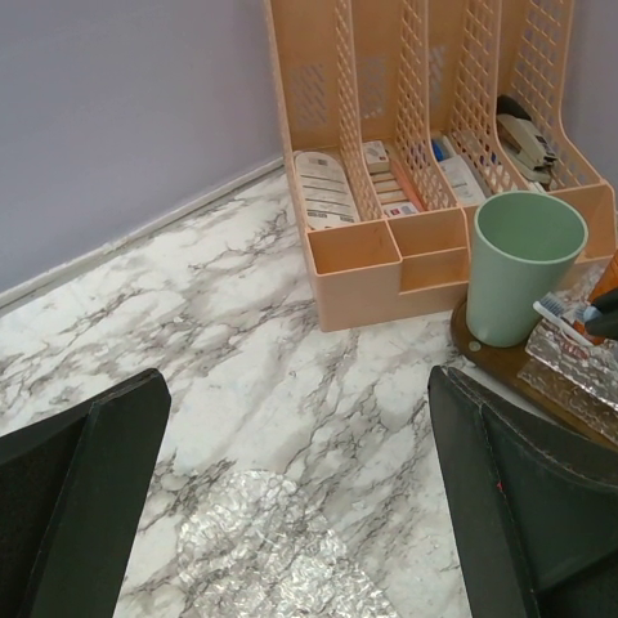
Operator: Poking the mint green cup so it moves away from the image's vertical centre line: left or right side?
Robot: Left.
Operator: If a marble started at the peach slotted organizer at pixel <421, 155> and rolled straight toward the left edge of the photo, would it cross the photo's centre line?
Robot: Yes.
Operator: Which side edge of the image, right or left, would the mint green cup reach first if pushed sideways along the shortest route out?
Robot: Right.
